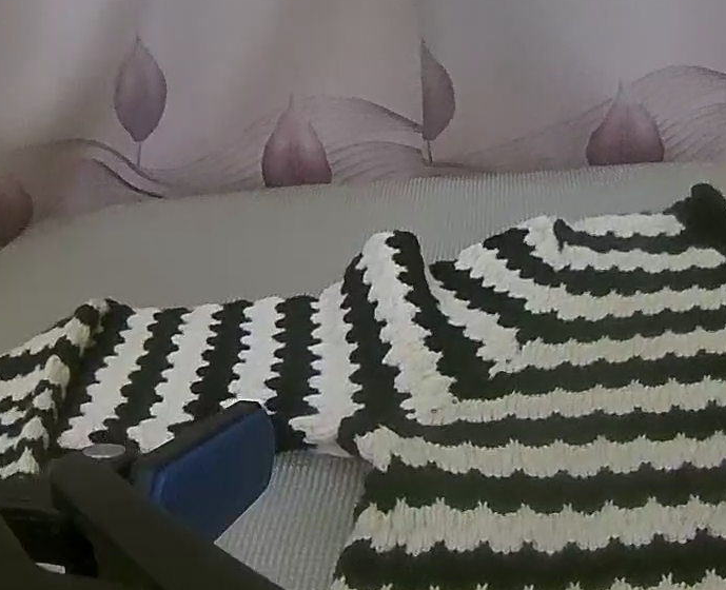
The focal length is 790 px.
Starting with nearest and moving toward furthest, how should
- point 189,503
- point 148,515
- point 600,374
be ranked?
point 148,515 → point 189,503 → point 600,374

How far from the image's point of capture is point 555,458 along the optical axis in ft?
1.00

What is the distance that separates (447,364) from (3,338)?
307mm

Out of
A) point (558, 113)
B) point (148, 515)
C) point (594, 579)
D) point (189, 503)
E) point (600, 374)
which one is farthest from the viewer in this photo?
point (558, 113)

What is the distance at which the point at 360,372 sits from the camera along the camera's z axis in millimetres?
380

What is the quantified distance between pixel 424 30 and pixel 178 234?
240mm

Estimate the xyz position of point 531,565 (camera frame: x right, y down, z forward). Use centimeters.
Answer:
(5.5, 9.6, 25.9)

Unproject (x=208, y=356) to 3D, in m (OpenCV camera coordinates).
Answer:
(-0.085, 0.034, 0.419)

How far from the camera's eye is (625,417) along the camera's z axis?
1.039 feet

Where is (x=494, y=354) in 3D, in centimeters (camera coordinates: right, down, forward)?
(6.3, 2.9, 37.0)

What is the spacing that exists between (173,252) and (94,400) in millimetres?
191

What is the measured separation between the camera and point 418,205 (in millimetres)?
560

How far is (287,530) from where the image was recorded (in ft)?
1.00

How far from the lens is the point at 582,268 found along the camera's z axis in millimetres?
425

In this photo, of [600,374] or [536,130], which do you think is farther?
[536,130]

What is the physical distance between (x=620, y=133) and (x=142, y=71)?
15.45 inches

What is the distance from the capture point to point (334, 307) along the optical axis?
0.44 meters

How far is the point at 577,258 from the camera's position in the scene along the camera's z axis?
1.423 ft

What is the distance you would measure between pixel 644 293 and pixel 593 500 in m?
0.16

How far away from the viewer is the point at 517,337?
37.9cm

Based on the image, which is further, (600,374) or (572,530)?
(600,374)

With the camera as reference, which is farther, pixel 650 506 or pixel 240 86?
pixel 240 86

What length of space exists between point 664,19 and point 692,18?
22mm
